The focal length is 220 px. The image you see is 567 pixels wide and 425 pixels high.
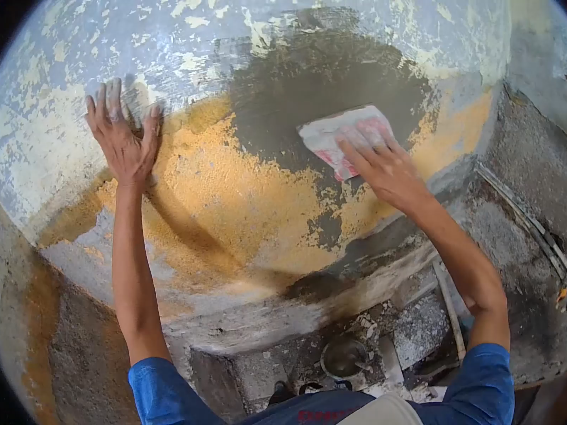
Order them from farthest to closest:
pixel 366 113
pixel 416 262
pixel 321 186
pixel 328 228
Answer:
pixel 416 262, pixel 328 228, pixel 321 186, pixel 366 113

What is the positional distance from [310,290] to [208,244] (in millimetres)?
495

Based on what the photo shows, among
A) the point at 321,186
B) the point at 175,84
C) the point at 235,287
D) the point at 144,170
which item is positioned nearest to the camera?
the point at 175,84

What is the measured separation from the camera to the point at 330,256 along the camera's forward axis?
746mm

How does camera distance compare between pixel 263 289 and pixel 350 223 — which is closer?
pixel 350 223

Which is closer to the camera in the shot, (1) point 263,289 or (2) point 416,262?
(1) point 263,289

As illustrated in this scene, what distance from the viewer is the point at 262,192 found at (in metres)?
0.476

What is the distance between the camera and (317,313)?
103.0cm

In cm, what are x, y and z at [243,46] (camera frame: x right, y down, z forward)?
(-6.7, -25.1, 25.8)

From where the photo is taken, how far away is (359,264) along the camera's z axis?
0.880 m

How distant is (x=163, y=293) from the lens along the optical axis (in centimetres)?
64.0

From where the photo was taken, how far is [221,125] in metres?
0.346

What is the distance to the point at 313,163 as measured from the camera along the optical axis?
459mm

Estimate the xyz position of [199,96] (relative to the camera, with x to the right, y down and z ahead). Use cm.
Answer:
(-13.8, -18.6, 29.8)

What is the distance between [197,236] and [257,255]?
0.194m

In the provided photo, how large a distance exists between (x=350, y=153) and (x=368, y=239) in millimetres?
523

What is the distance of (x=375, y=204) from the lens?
61.5 centimetres

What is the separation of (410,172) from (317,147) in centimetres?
16.2

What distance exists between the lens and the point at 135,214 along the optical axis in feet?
0.996

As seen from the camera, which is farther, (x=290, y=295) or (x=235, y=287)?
(x=290, y=295)

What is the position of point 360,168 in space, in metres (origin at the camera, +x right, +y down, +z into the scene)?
(0.117, -0.068, 0.318)

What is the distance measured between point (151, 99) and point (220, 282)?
1.899 feet

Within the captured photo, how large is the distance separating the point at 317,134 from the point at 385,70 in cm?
20.2
